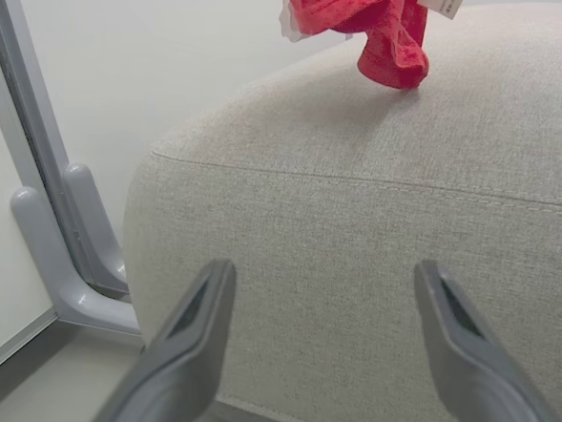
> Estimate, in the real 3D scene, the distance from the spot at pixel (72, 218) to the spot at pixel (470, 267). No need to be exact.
56 centimeters
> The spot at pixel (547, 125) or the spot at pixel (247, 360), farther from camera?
the spot at pixel (247, 360)
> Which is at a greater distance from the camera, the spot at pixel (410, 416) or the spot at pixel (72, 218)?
the spot at pixel (72, 218)
